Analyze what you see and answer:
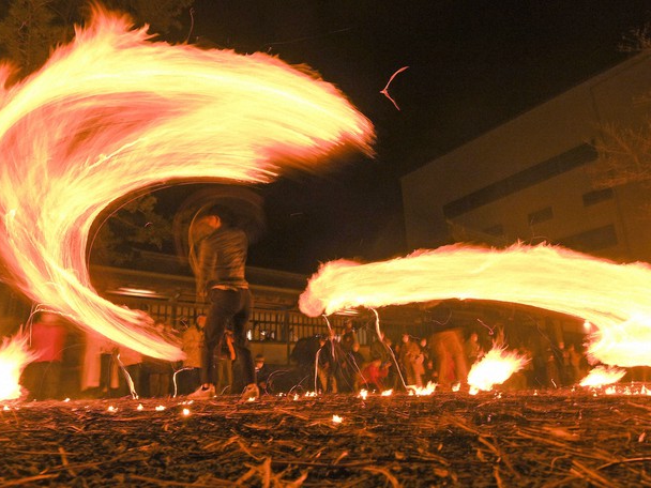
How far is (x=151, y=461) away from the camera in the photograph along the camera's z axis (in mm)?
2207

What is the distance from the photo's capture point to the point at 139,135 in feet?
24.8

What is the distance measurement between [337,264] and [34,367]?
8.83 metres

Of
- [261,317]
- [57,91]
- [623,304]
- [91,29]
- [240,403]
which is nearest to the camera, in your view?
[240,403]

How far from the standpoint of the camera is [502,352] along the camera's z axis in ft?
53.7

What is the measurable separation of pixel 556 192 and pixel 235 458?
1173 inches

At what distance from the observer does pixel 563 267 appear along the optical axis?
1151cm

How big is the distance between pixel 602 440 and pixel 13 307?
12.9 m

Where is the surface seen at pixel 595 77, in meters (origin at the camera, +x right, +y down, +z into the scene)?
(14.32, -8.83, 26.35)

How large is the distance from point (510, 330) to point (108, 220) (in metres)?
15.0

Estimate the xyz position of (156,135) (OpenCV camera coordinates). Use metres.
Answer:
(-2.66, -1.71, 7.57)

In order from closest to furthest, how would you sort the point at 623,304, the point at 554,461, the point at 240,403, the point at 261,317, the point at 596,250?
the point at 554,461 → the point at 240,403 → the point at 623,304 → the point at 261,317 → the point at 596,250

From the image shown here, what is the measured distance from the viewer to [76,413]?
154 inches

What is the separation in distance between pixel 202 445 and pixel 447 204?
112 feet

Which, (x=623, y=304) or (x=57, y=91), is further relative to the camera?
(x=623, y=304)

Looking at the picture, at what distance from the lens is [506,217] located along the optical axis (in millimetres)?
31087

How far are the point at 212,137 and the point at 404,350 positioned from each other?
293 inches

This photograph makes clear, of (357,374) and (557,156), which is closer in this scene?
(357,374)

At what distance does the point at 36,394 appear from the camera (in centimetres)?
772

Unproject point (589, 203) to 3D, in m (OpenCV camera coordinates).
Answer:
(14.09, -2.14, 26.54)

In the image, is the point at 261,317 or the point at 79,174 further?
the point at 261,317

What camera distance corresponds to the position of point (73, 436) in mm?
2742

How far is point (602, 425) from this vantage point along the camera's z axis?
122 inches
